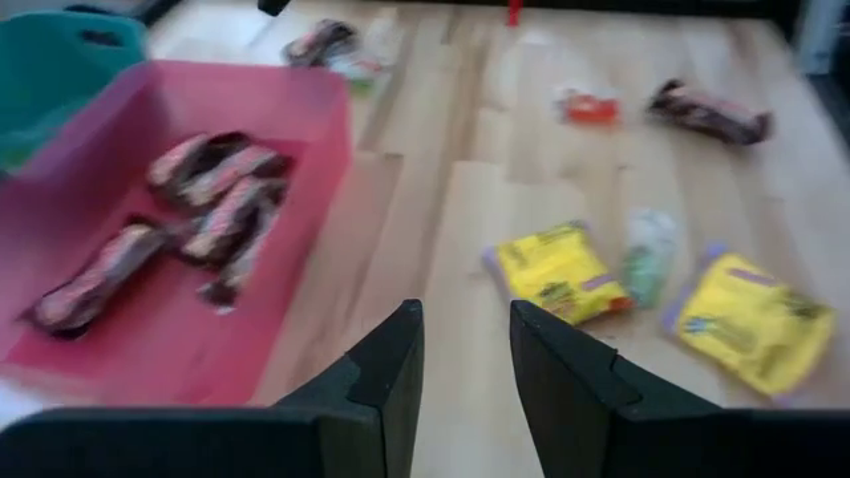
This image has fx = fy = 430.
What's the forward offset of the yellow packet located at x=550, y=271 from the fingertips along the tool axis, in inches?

6.1

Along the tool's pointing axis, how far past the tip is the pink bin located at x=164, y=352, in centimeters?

13.0

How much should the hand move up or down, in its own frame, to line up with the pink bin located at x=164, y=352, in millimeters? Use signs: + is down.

+100

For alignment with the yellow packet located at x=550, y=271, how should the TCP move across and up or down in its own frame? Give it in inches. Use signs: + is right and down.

(+2.6, +2.2)

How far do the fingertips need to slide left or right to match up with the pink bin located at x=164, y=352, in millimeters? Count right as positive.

-176

